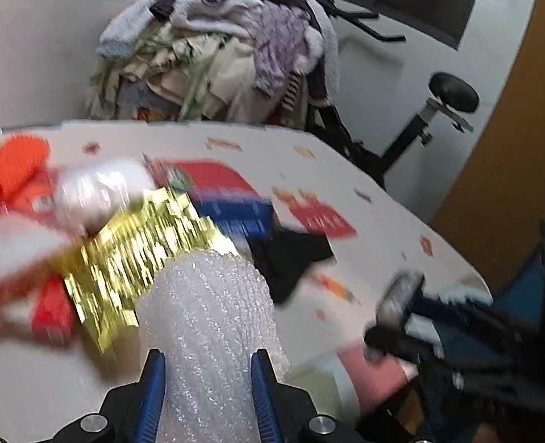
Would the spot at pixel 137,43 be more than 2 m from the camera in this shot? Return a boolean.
false

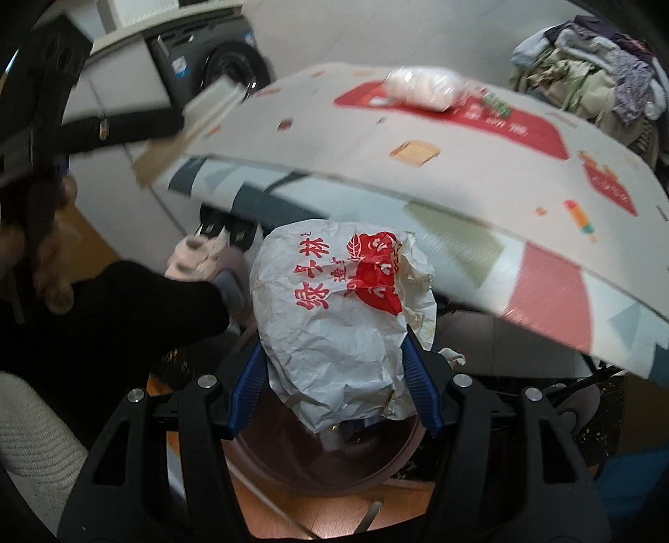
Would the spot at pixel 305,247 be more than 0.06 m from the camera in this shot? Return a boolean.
true

